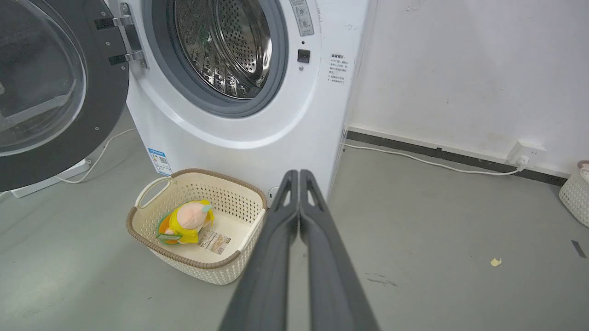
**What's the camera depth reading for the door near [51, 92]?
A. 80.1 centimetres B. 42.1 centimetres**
B.

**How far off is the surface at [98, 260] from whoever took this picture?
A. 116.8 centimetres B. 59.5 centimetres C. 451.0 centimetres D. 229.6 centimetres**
B.

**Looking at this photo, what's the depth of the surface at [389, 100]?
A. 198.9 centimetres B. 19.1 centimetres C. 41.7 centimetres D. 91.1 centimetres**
D.

